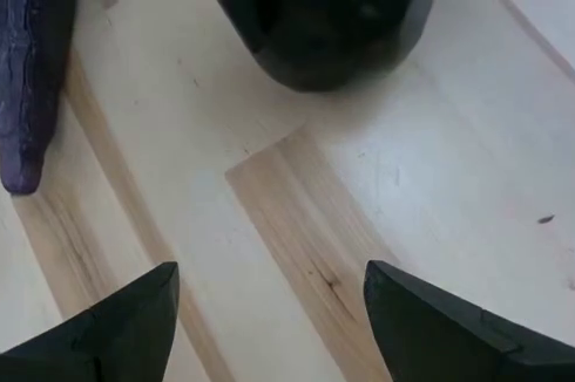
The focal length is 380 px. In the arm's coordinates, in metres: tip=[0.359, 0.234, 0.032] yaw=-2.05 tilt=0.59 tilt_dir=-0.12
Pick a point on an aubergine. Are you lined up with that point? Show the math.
Aubergine: at (28, 24)
Where the gripper would land: (290, 278)
Gap right in the image ≈ -0.101 m
Gap up in the image ≈ 0.101 m
Image right, in the arm's axes = (cos(yaw), sin(yaw)) = (cos(-2.05), sin(-2.05)) = (-0.461, -0.887)
Image up, in the arm's axes = (-sin(yaw), cos(yaw)) = (0.887, -0.461)
Move = gap right · image right + gap up · image up = -0.101 · (-0.461, -0.887) + 0.101 · (0.887, -0.461) = (0.136, 0.043) m
Target = tip + move = (0.359, 0.234) + (0.136, 0.043) = (0.495, 0.277) m
Length of the move = √(0.136² + 0.043²) = 0.143 m
Lined up (within 0.02 m)? 0.143 ≥ 0.02, so no
